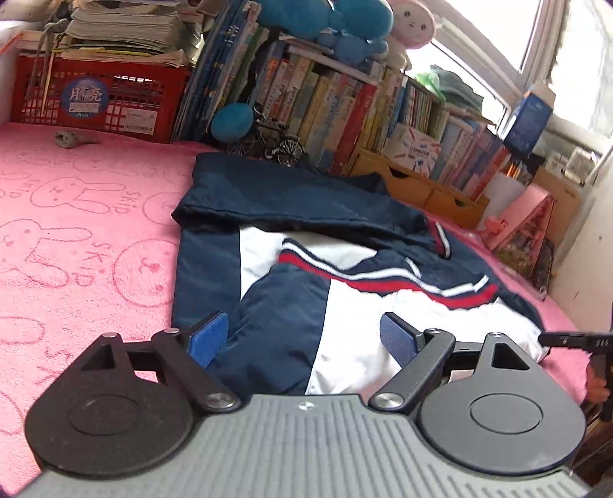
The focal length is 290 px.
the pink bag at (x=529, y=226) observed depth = 61 centimetres
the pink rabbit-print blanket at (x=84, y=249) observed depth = 17 centimetres
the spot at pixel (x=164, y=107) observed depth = 40 centimetres
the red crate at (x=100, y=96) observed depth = 34 centimetres
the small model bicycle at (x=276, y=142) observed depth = 53 centimetres
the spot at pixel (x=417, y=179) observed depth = 65 centimetres
